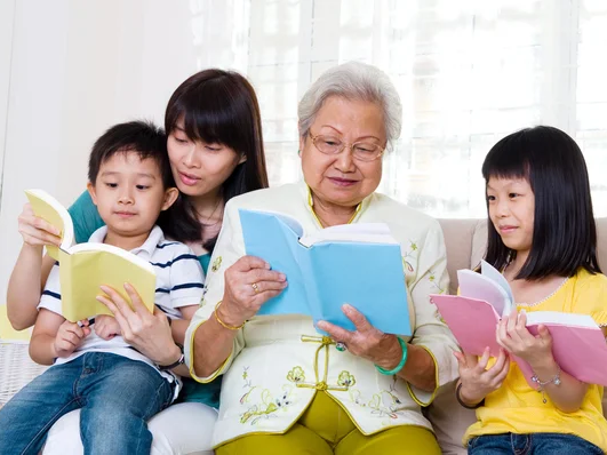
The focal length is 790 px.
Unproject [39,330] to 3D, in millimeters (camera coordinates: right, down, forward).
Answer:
(-657, 257, 1965)

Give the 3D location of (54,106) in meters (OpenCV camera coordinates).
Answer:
(-1.30, -0.63, 4.11)

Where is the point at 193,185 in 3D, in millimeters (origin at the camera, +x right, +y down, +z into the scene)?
(-297, -113, 2136)

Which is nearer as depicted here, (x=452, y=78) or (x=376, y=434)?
(x=376, y=434)

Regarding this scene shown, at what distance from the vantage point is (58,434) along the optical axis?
1.71 metres

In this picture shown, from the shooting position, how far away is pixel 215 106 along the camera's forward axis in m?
2.16

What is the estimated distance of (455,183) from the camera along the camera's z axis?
3.96m

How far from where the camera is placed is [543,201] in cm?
188

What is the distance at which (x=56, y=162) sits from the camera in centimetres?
408

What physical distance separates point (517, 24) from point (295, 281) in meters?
2.72

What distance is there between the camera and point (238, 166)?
7.44 ft

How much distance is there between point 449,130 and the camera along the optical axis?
3.97 metres

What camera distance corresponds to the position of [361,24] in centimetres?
416

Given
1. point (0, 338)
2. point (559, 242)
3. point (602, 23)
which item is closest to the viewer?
point (559, 242)

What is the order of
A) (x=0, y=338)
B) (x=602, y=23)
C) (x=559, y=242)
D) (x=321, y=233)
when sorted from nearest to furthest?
1. (x=321, y=233)
2. (x=559, y=242)
3. (x=0, y=338)
4. (x=602, y=23)

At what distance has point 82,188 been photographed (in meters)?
4.18

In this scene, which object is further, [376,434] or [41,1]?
[41,1]

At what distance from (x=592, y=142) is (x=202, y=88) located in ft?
7.43

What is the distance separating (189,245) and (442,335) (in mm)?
749

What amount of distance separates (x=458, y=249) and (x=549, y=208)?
457 millimetres

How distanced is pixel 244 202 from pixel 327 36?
2.45 metres

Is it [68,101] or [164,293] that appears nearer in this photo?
[164,293]

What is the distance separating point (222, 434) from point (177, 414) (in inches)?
5.3
